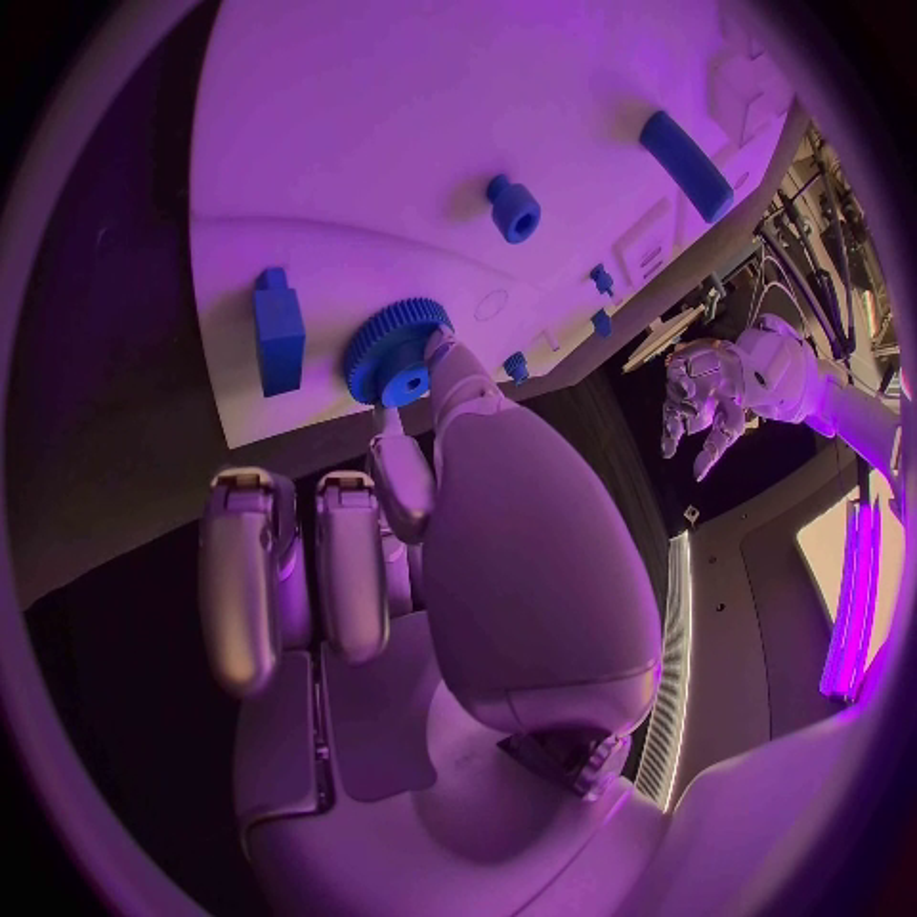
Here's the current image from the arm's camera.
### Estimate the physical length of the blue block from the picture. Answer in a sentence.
The longest visible dimension of the blue block is 3 cm.

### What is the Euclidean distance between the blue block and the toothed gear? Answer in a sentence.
The blue block and the toothed gear sit about 6 cm from each other.

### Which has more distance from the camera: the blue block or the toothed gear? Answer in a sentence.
Comparing the toothed gear with the blue block, the object at greater depth is the toothed gear.

